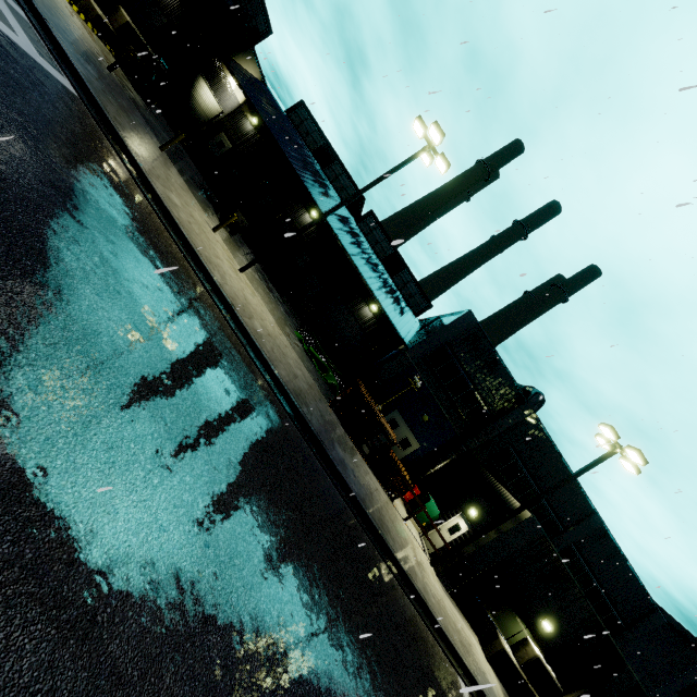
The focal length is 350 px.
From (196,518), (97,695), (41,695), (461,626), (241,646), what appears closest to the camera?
(41,695)

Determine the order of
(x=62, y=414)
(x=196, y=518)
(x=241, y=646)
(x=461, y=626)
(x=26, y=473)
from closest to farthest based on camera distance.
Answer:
(x=26, y=473) < (x=62, y=414) < (x=241, y=646) < (x=196, y=518) < (x=461, y=626)

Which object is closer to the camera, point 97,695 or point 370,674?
point 97,695

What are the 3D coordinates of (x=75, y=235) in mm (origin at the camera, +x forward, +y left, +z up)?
(5570, 4361, 1802)

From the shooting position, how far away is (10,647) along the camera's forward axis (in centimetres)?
218

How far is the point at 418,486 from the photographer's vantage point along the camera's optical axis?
2325cm

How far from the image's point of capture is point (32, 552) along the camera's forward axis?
257cm

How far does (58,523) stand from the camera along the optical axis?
9.35 feet

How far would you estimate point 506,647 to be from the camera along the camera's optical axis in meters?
14.6

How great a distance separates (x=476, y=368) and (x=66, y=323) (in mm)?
22367

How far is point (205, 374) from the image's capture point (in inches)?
271

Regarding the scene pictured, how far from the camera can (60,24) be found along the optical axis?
11.7 metres

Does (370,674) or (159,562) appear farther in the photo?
(370,674)

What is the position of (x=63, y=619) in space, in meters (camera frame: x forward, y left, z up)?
(2.51, 2.05, -1.95)

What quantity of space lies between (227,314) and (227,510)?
662cm

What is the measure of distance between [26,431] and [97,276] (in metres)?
3.25

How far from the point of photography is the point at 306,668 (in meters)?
4.56

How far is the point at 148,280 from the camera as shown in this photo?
23.1 feet

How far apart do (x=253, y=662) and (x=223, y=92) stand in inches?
1358

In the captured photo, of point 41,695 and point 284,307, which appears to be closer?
point 41,695

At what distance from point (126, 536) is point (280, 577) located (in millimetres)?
2707

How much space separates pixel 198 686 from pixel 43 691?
1392 mm

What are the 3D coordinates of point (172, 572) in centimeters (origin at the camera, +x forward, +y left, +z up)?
(356, 180, -229)
